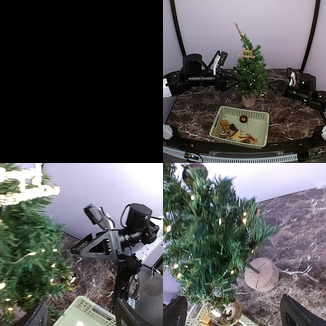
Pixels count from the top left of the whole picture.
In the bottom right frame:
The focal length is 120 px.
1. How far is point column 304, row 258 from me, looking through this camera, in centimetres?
30.9 centimetres.
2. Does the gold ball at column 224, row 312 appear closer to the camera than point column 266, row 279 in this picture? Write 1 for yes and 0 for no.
1
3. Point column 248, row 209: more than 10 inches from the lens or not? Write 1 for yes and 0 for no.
0
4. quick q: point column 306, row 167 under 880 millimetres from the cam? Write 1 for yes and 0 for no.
1
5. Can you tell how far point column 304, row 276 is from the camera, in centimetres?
28.2 centimetres.
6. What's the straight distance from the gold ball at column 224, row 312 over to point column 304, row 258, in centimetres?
27.0 centimetres.
